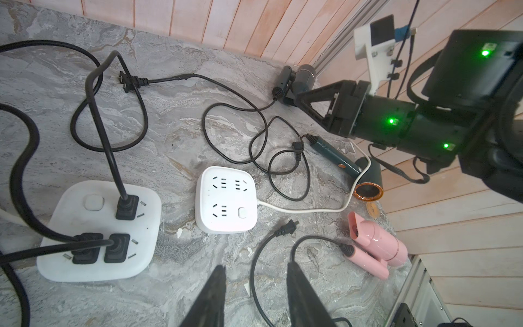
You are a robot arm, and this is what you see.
Query: If the image were flipped horizontally, which would be further left, the white power strip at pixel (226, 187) or the pink folding blow dryer?
Result: the pink folding blow dryer
Query: Should a planner that only sees the right half of the picture be able to grasp the pink folding blow dryer?
Result: yes
Query: Scanning this photo from bottom to top, which of the pink folding blow dryer or the white power strip do you reach last?
Result: the white power strip
